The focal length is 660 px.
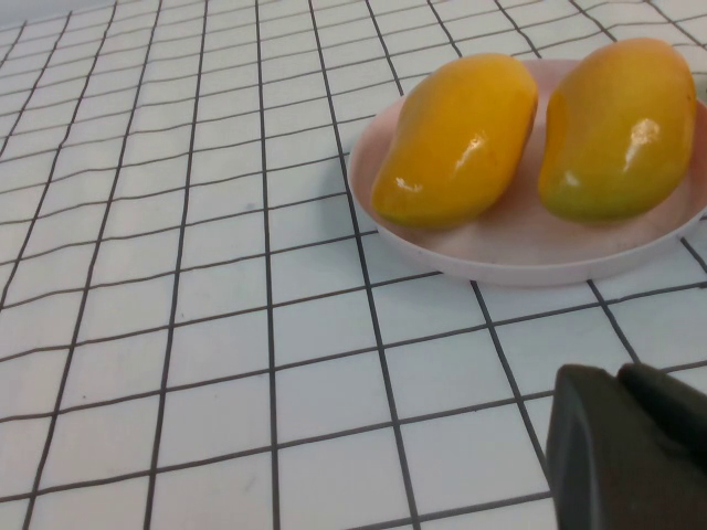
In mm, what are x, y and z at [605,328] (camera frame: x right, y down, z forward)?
(104, 22, 273)

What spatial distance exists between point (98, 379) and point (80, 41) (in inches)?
16.64

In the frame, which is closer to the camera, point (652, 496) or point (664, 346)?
point (652, 496)

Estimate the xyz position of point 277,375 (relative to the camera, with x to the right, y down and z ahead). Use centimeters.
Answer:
(-3.0, 4.4, 28.5)

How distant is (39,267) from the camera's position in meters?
0.371

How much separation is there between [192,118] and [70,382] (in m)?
0.227

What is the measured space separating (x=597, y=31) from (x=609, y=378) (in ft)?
1.354

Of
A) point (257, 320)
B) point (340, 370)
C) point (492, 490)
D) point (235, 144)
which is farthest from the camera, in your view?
point (235, 144)

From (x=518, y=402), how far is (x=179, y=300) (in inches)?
6.71

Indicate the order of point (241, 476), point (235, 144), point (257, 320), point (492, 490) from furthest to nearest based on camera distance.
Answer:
point (235, 144) > point (257, 320) > point (241, 476) > point (492, 490)

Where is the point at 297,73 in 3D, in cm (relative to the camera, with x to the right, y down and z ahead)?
(-3.8, -14.7, 48.9)

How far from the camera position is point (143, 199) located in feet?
1.321

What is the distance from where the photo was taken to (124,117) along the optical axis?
485 mm

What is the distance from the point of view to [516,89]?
321mm

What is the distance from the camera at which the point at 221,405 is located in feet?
0.914

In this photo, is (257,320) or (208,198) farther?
(208,198)

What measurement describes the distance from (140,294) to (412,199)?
0.146 m

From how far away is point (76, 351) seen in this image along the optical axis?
0.317 meters

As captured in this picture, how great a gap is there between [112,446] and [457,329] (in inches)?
5.94

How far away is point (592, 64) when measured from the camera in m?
0.308

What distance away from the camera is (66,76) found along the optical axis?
0.556 meters

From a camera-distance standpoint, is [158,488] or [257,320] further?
[257,320]

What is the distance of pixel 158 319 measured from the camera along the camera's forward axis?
1.061ft
